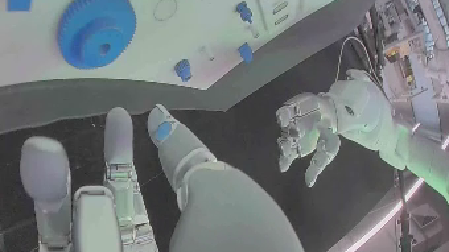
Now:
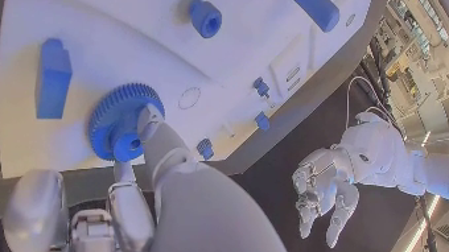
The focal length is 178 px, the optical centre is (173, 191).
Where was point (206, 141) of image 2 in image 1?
[184, 62]
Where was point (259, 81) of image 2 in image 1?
[243, 5]
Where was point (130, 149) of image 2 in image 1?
[99, 55]
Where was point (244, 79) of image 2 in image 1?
[226, 0]
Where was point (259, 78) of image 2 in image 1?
[243, 2]
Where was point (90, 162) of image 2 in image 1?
[60, 69]
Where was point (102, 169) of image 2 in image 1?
[74, 82]
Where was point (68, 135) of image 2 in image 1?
[38, 40]
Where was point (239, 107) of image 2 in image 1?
[221, 30]
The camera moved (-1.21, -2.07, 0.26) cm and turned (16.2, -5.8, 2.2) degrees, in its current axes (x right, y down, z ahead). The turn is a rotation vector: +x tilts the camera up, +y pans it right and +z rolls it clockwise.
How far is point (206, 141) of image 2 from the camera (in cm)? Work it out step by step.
Match in image 1: (184, 62)
Lens distortion: too large to triangulate
Estimated depth ≈ 24.8 cm
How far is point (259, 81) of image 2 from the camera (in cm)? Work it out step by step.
Match in image 1: (243, 5)
Lens distortion: too large to triangulate
Estimated depth ≈ 18.4 cm
